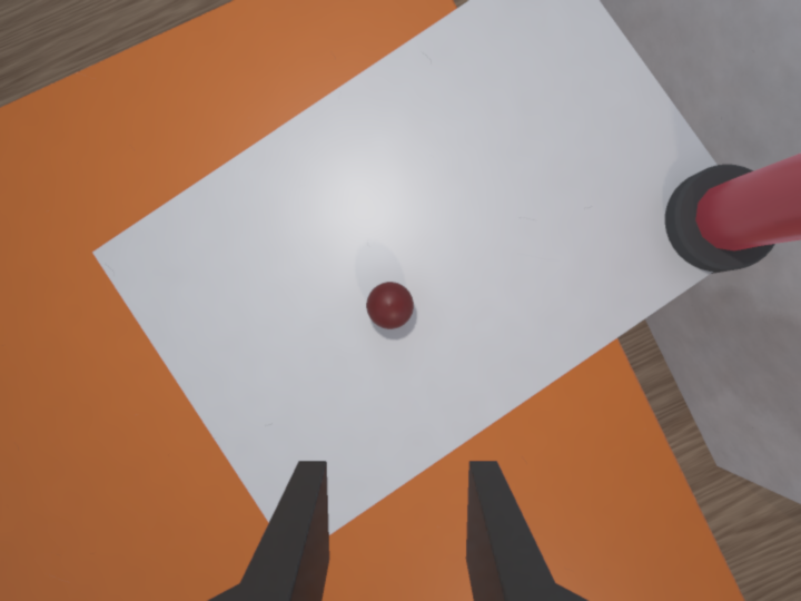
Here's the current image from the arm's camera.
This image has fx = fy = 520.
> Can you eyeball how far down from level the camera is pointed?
Roughly 87 degrees.
